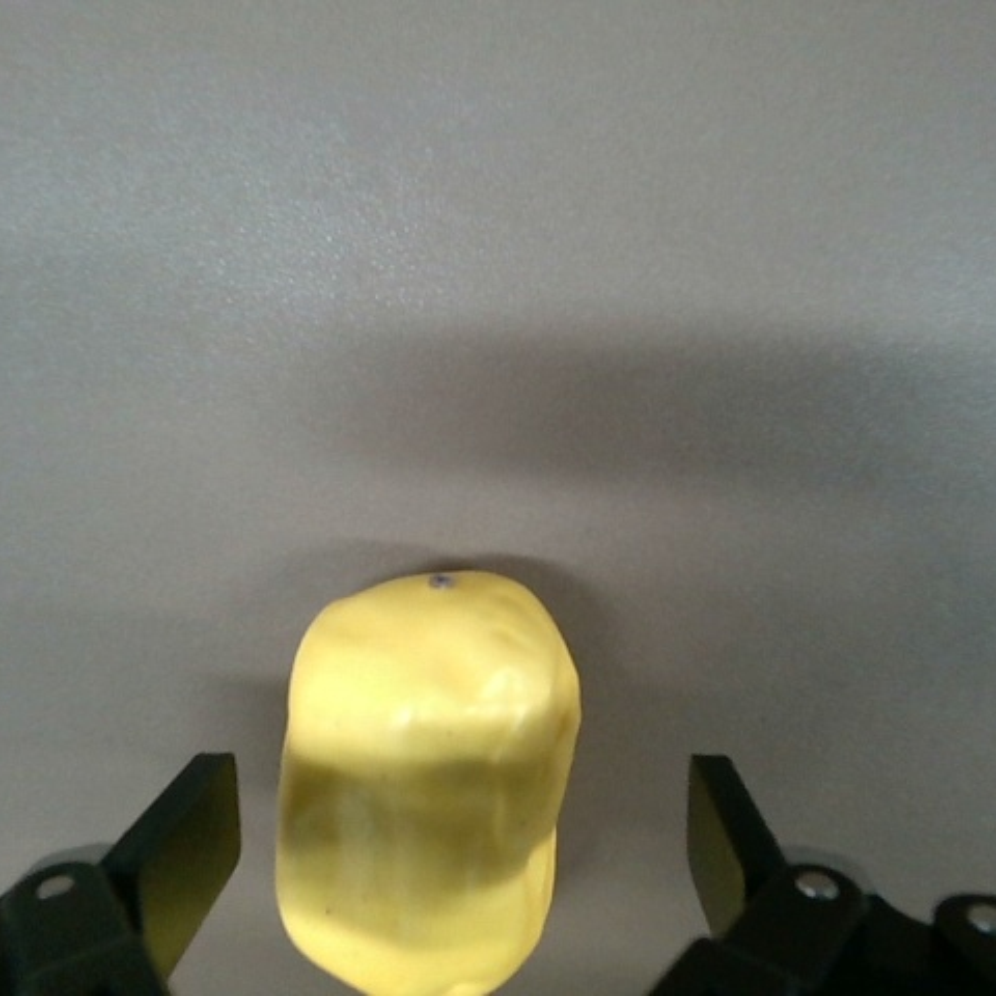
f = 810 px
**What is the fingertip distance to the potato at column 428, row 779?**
I estimate 25 mm.

